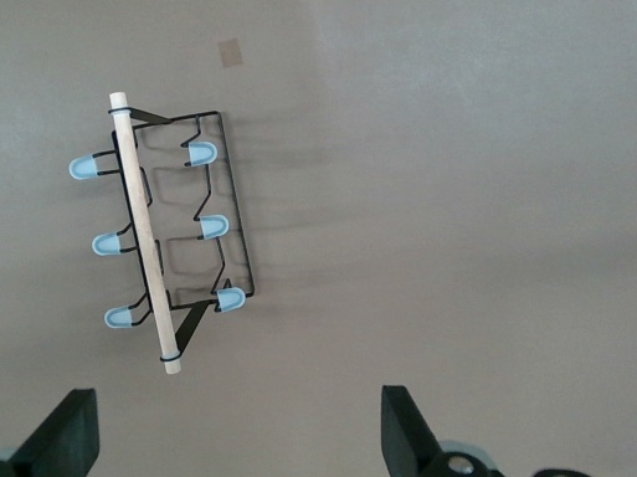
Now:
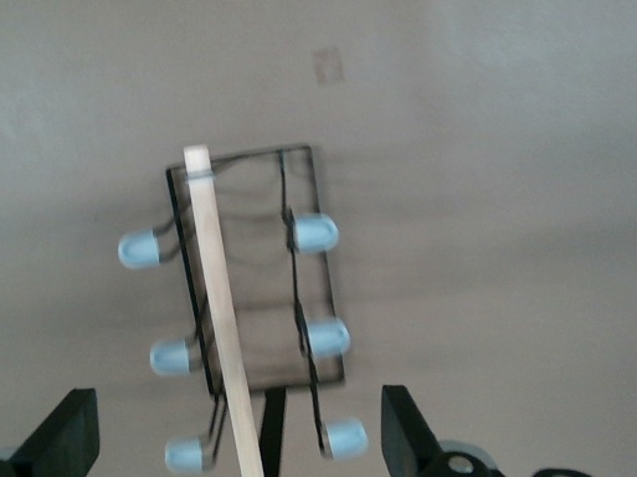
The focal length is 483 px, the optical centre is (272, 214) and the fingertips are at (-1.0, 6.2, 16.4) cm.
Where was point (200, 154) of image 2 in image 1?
[120, 96]
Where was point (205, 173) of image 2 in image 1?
[123, 107]
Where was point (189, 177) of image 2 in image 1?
[113, 111]
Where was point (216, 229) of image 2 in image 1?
[132, 146]
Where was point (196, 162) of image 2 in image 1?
[117, 101]
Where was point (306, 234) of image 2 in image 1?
[196, 152]
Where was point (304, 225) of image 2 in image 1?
[195, 146]
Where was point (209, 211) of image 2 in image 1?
[126, 133]
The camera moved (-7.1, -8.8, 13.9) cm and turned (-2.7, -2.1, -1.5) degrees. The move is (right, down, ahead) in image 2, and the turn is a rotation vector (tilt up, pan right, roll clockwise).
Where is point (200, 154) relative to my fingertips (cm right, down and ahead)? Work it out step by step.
In image 1: (120, 96)
Lens distortion: small
With the camera's turn undone = (120, 96) rotated by (2.7, 2.1, 1.5) degrees = (141, 69)
Shift in y = 69 − 154 = -85 px
Pixels from centre = 69 − 214 = -145 px
Depth = (focal length × move down − pixels from centre × move ahead) ÷ shift = (483 × (-8.8) − (-145) × 13.9) ÷ (-85) = (-4250.4 − (-2015.5)) ÷ (-85) = -2234.9 ÷ (-85) = 26.3 cm
Right of the camera = (x − centre x) × depth ÷ focal length = (200 − 272) × 26.3 ÷ 483 = -3.9 cm
Down from the camera = (y − centre y) × depth ÷ focal length = (154 − 214) × 26.3 ÷ 483 = -3.3 cm
From the fingertips = (right, down, depth) − fingertips = (-3.9, -3.3, 26.3) − (-1.0, 6.2, 16.4) = (-2.9, -9.5, 9.9) cm
Between the fingers? no
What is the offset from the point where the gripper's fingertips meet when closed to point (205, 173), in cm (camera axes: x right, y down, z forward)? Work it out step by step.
In image 1: (123, 107)
Lens distortion: small
With the camera's turn undone = (123, 107) rotated by (2.7, 2.1, 1.5) degrees = (144, 80)
Shift in y = 80 − 173 = -93 px
Pixels from centre = 80 − 214 = -134 px
Depth = (focal length × move down − pixels from centre × move ahead) ÷ shift = (483 × (-8.8) − (-134) × 13.9) ÷ (-93) = (-4250.4 − (-1862.6)) ÷ (-93) = -2387.8 ÷ (-93) = 25.7 cm
Right of the camera = (x − centre x) × depth ÷ focal length = (205 − 272) × 25.7 ÷ 483 = -3.6 cm
Down from the camera = (y − centre y) × depth ÷ focal length = (173 − 214) × 25.7 ÷ 483 = -2.2 cm
From the fingertips = (right, down, depth) − fingertips = (-3.6, -2.2, 25.7) − (-1.0, 6.2, 16.4) = (-2.6, -8.4, 9.3) cm
Between the fingers? no
